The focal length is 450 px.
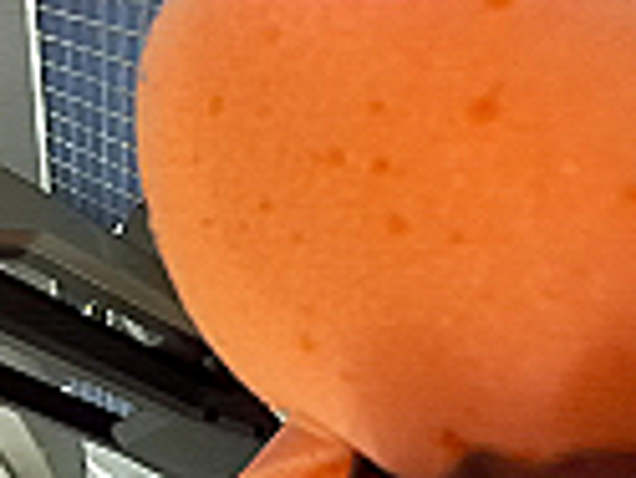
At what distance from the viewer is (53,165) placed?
1.018m

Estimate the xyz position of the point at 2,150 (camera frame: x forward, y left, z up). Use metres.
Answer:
(0.954, 0.656, 0.186)

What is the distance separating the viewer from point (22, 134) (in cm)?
97.6

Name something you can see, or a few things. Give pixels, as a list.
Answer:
- sponge (460, 216)

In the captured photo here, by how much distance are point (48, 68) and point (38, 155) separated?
0.645 feet

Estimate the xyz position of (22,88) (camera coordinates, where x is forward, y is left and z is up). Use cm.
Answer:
(94.1, 60.6, 30.9)

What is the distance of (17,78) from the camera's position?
0.927 m

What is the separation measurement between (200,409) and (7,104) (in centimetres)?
93.9

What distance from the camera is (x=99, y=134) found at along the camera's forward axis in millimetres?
902

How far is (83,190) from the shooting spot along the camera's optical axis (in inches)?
38.82

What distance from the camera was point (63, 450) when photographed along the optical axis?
1.924 ft

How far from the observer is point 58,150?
3.241 feet

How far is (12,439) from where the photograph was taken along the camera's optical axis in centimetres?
52.8
